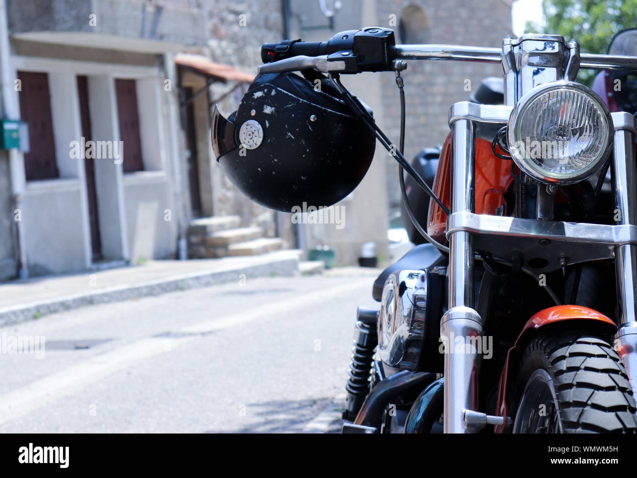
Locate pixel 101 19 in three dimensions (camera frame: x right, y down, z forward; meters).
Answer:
(-3.03, -3.07, 13.00)

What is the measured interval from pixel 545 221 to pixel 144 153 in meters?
14.8

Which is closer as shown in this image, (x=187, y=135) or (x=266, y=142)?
(x=266, y=142)

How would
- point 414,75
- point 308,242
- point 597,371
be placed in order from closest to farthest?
point 597,371 → point 308,242 → point 414,75

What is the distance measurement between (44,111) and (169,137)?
3241mm

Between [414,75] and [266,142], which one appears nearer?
[266,142]

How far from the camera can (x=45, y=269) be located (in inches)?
513

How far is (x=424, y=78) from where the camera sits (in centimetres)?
3000

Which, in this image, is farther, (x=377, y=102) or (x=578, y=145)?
(x=377, y=102)

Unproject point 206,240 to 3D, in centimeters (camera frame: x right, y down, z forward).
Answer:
(-201, 2, 1659)

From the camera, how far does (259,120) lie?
2.42m

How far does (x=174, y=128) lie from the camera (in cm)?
1662

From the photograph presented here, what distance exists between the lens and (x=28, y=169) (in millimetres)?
13218

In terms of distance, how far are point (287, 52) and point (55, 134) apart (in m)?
11.9

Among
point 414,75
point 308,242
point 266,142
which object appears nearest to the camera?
point 266,142

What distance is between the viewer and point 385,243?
20.9m

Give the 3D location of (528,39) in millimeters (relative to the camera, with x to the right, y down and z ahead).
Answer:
(491, -465, 2168)

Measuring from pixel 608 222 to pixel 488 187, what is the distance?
61 centimetres

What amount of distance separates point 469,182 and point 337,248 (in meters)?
18.6

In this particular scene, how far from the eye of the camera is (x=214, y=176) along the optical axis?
17.6 metres

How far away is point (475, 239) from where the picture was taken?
2.06 meters

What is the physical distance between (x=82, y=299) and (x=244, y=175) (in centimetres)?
835

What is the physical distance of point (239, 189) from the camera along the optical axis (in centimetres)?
256
